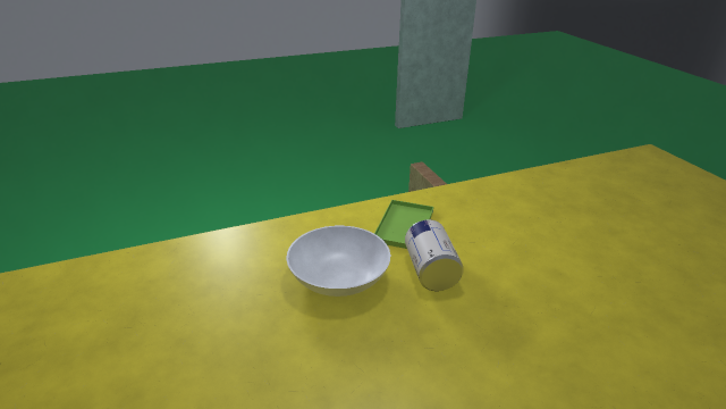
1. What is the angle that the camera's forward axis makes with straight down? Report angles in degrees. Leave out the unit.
59
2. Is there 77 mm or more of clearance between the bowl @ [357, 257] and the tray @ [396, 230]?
No
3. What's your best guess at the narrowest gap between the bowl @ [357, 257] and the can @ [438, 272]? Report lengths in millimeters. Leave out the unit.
38
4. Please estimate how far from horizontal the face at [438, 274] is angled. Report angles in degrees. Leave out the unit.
90
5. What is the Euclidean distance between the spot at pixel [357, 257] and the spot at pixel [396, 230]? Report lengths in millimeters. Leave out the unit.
124
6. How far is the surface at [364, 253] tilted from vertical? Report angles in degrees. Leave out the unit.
48
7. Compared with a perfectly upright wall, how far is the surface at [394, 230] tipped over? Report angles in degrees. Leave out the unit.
90
